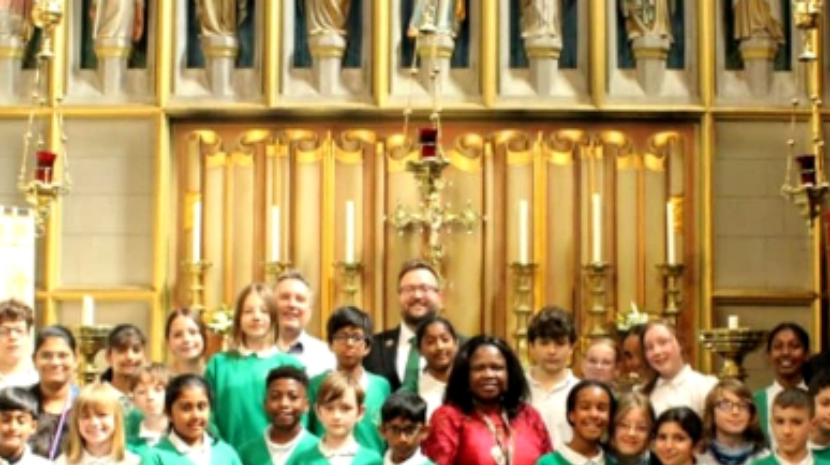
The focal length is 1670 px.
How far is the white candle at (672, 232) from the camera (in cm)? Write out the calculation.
Edge pixels: (672, 200), (671, 266)
Actual size ~ 33.6 cm
Size in pixels = sqrt((672 - 671)**2 + (266 - 200)**2) = 66 px
Distance from the camera = focal length * actual size / size in pixels = 1670 * 33.6 / 66 = 850.2 cm
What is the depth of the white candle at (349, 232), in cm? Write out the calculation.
Edge pixels: (350, 199), (350, 264)
Actual size ~ 33.3 cm
Size in pixels = 264 - 199 = 65 px
Distance from the camera = focal length * actual size / size in pixels = 1670 * 33.3 / 65 = 855.6 cm
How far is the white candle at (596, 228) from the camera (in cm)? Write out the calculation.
Edge pixels: (597, 192), (596, 264)
Actual size ~ 36.7 cm
Size in pixels = sqrt((597 - 596)**2 + (264 - 192)**2) = 72 px
Distance from the camera = focal length * actual size / size in pixels = 1670 * 36.7 / 72 = 851.2 cm
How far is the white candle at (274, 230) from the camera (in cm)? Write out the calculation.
Edge pixels: (276, 204), (274, 262)
Actual size ~ 29.7 cm
Size in pixels = sqrt((276 - 274)**2 + (262 - 204)**2) = 58 px
Distance from the camera = focal length * actual size / size in pixels = 1670 * 29.7 / 58 = 855.2 cm
